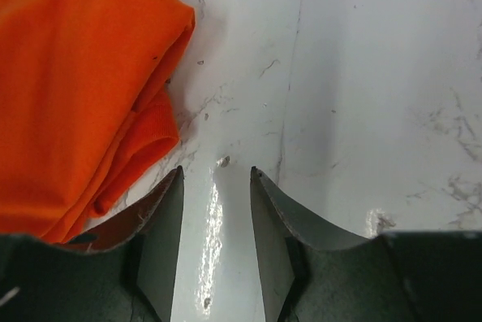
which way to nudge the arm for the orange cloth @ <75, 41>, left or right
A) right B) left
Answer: B
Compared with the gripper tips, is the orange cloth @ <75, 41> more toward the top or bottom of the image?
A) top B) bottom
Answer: A
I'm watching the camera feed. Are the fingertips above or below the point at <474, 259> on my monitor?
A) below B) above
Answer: B
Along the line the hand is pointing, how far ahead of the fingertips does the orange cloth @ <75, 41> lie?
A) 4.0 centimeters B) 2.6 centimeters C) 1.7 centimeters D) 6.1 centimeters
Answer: D
